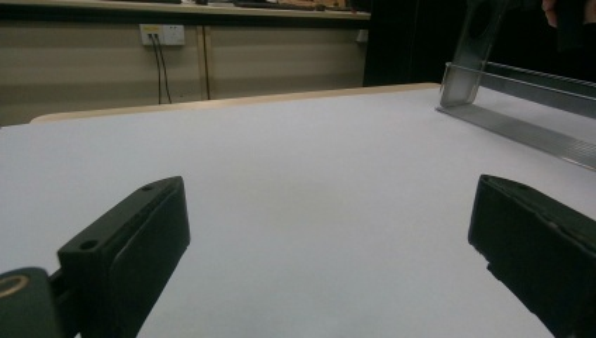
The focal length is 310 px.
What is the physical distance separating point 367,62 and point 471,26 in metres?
1.087

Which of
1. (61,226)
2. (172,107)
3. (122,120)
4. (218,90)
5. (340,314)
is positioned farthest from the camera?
(218,90)

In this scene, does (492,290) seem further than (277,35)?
No

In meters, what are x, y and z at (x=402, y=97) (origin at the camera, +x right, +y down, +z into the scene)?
(0.180, -0.123, 0.525)

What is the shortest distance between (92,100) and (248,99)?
1.073m

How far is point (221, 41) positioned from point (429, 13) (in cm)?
96.5

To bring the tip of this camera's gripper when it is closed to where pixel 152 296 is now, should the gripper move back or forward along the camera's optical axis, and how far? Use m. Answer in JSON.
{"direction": "back", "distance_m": 0.041}

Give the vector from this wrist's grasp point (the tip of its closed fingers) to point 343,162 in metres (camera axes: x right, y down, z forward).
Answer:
(0.038, -0.014, 0.207)

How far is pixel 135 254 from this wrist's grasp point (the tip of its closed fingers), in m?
0.066

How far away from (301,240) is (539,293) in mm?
158

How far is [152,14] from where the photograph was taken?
93.6cm

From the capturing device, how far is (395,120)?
436 mm

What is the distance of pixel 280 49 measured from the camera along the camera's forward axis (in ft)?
5.222

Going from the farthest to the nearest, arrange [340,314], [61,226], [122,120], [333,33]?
[333,33]
[122,120]
[61,226]
[340,314]

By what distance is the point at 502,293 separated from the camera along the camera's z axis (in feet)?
0.613

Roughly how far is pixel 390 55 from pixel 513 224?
1554mm

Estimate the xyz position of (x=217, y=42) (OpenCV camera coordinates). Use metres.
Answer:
(-0.380, -0.590, 1.421)

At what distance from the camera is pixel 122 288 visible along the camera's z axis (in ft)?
0.202

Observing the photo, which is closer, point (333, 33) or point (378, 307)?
point (378, 307)

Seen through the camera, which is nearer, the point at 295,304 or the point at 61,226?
the point at 295,304

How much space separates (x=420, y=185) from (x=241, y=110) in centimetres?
25.5

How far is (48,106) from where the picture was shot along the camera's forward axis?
1.205 m

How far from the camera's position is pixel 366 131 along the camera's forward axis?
39.6 cm

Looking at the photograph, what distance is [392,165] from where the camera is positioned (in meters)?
0.321

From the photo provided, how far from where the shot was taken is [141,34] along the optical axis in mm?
1239

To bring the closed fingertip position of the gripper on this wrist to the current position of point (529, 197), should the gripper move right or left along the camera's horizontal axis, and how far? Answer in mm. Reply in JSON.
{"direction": "right", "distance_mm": 49}

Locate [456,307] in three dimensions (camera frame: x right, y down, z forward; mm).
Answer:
(92, 80, 176)
